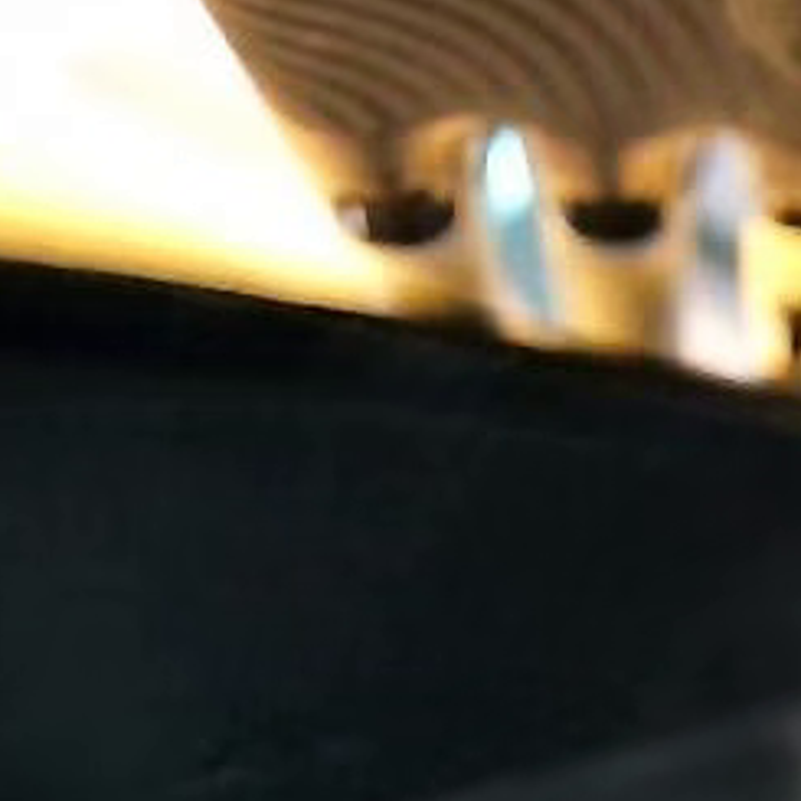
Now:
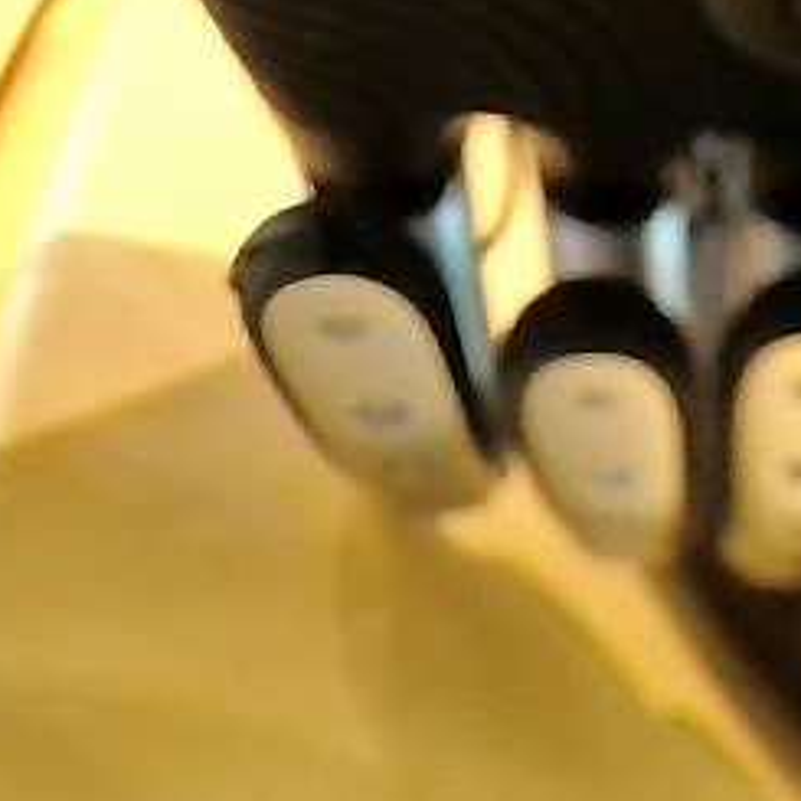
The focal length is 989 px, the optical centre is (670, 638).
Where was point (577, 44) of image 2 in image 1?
on the gripper
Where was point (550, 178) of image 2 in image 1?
on the gripper
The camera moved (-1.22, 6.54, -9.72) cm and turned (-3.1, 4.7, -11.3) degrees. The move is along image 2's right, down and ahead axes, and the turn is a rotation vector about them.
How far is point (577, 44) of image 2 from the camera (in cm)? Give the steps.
Match in image 1: it moves with the camera, so can't triangulate
Depth ≈ 7.1 cm
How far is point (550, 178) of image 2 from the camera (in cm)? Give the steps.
Match in image 1: it moves with the camera, so can't triangulate
Depth ≈ 9.4 cm
